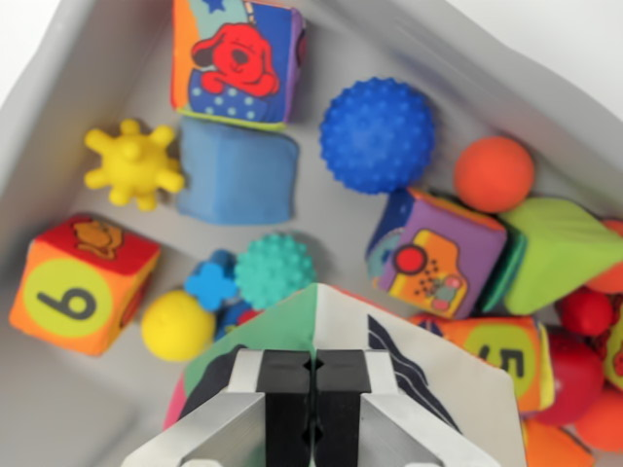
Which sits further from the lens, the spot at pixel <558, 158> or the spot at pixel <200, 228>? The spot at pixel <200, 228>
Need depth of the spot at pixel <219, 199> from the camera. In inches, please. 15.0 inches
Estimate depth: the spot at pixel <349, 257>. In inches, please. 17.5 inches
What's the distance to the spot at pixel <577, 260> from the camera position in inches? 14.3 inches
please estimate depth for the spot at pixel <372, 46>
In inches, please. 15.3 inches
